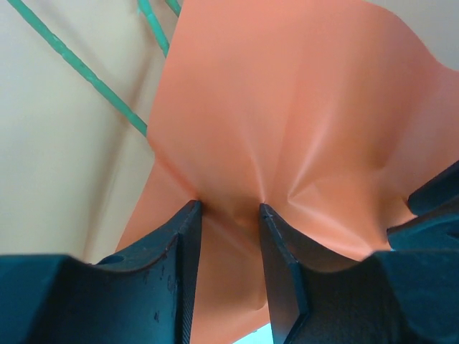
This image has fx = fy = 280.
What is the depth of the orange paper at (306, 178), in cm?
16.1
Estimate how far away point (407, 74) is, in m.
0.16
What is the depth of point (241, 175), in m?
0.15
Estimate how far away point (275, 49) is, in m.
0.15
